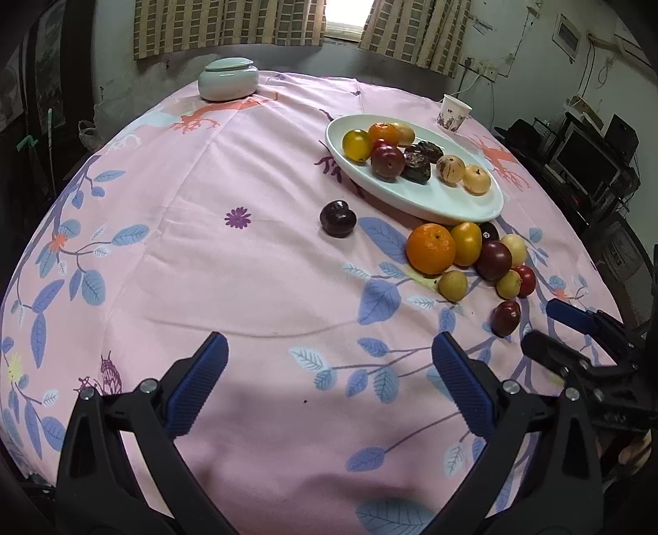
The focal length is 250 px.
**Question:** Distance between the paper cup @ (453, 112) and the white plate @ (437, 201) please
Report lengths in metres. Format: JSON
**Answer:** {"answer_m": 0.34}

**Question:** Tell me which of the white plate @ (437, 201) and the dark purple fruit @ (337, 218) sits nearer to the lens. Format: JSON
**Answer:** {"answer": "dark purple fruit"}

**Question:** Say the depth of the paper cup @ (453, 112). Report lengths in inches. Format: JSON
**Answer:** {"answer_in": 17}

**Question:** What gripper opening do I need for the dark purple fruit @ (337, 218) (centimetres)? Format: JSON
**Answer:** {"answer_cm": 3}

